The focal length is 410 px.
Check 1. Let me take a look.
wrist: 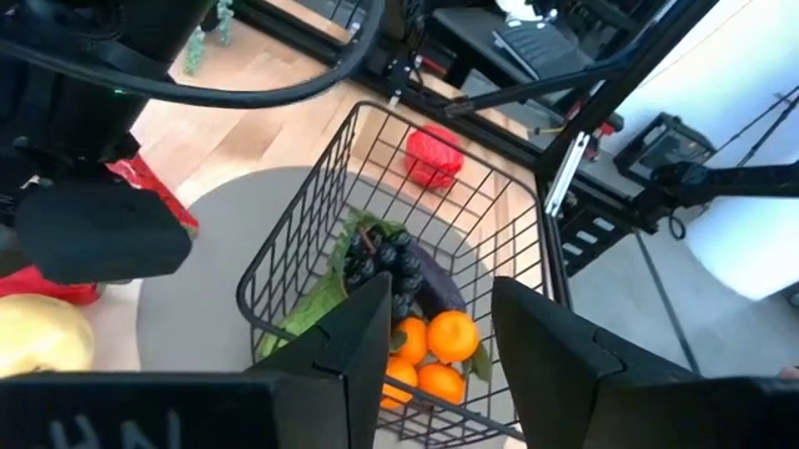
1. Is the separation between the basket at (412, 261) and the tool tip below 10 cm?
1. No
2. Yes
1
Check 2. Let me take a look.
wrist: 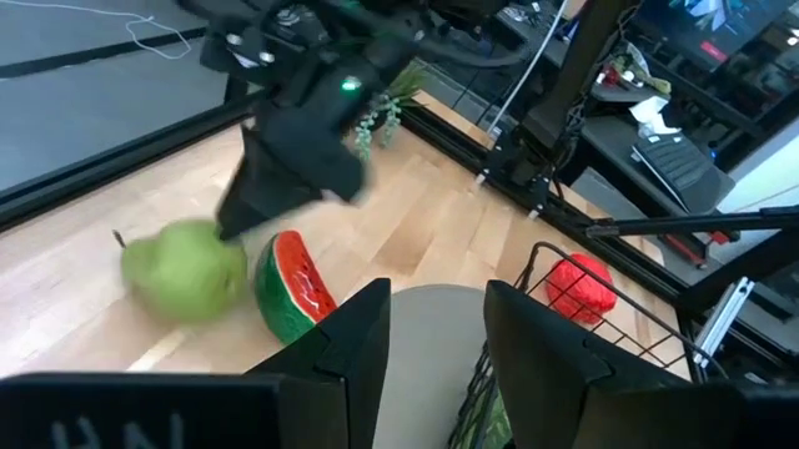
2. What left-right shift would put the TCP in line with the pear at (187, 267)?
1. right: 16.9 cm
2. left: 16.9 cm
2
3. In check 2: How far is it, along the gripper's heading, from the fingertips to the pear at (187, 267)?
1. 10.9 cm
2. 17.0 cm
2
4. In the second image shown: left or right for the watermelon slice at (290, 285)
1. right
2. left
2
